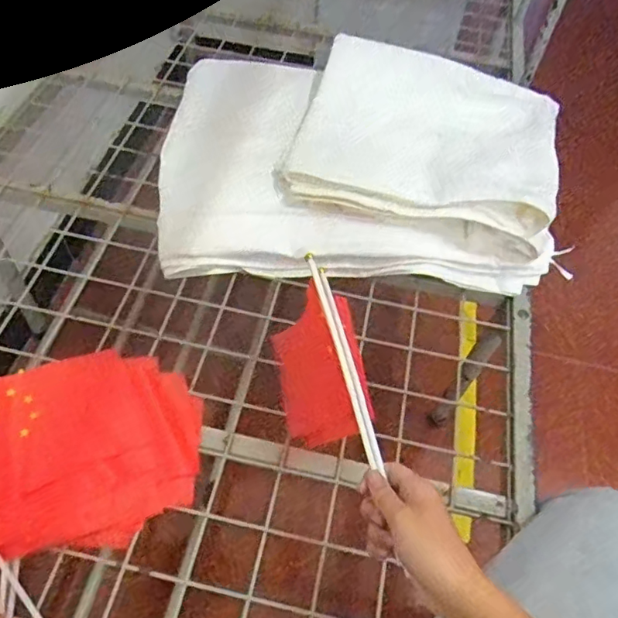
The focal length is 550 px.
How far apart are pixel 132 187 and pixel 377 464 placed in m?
0.637

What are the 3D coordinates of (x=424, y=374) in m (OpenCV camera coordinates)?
(0.163, 0.092, 0.777)

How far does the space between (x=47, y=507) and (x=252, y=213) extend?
0.431 meters

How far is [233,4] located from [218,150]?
106.1cm

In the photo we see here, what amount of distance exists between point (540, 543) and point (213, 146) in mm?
645

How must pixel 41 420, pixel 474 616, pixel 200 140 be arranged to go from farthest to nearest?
pixel 200 140, pixel 41 420, pixel 474 616

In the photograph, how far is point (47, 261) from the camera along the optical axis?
77.7 cm

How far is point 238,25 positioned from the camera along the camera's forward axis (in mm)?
1635

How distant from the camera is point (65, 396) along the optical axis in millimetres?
620

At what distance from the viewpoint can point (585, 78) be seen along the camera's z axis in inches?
34.36

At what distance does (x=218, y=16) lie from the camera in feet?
5.396

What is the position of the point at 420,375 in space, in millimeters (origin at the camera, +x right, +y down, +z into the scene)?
(157, 93, 780)

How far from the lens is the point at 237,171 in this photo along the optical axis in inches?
30.62

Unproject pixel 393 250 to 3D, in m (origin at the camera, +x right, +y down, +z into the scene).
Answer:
(0.116, -0.081, 0.767)

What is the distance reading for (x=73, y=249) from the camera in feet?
2.588

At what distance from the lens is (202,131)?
2.685 feet

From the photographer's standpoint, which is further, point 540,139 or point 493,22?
point 493,22

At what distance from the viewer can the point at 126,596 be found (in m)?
0.536

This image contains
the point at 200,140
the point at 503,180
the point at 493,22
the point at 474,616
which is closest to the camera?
the point at 474,616

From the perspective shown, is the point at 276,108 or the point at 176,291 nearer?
the point at 176,291

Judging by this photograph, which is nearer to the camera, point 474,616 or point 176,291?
point 474,616

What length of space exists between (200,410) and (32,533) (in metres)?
0.210

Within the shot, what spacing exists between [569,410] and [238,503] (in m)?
0.853
